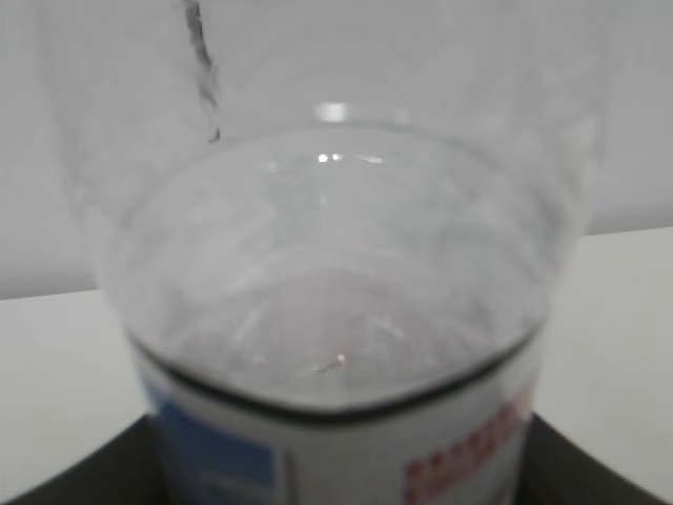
### Which of these is closer to the viewer: the spot at pixel (x=6, y=63) or the spot at pixel (x=507, y=427)? Answer in JSON.
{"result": "spot at pixel (x=507, y=427)"}

### distance camera the spot at pixel (x=128, y=91)
Report lengths in inches. No need to be exact. Answer in JSON.
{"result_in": 12}

### At what distance from the camera does the spot at pixel (x=97, y=354) appear? Report lengths in inches. No need to be exact. Answer in JSON.
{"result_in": 11}

### please estimate depth for the spot at pixel (x=608, y=37)
Report lengths in inches. No need to be exact. Answer in JSON.
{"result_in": 13}

### Where along the depth axis is the spot at pixel (x=620, y=46), counting from the camera? Report lengths in inches. No need to be exact. Answer in JSON.
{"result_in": 13}

### how far is it the spot at pixel (x=6, y=63) to the spot at pixel (x=620, y=46)
Report lengths in inches. No need to be exact. Answer in JSON.
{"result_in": 14}

### What's the depth to the spot at pixel (x=83, y=77)? Report lengths in inches. No need to be exact. Answer in JSON.
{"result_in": 11}

